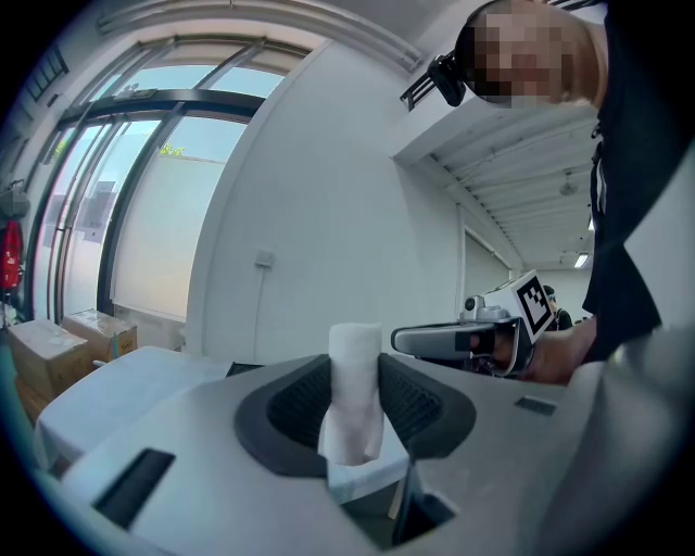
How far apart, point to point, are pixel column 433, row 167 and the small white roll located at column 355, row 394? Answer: 197.0 cm
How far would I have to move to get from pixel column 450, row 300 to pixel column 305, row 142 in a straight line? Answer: 193.0 cm
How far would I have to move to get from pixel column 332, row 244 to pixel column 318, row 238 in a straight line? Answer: 9.9 cm
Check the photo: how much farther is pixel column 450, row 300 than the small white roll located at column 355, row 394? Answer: 149.1 cm
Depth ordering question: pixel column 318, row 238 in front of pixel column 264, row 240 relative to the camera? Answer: No
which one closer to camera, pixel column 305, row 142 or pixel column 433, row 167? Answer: Pixel column 305, row 142
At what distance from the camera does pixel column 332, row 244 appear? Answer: 102.4 cm
